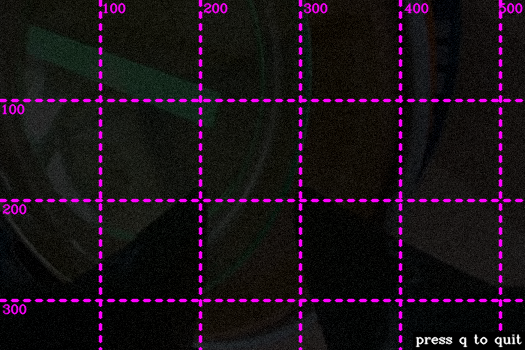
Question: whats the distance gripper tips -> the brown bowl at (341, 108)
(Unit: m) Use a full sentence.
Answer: The gap from the gripper tips to the brown bowl at (341, 108) is around 0.037 m.

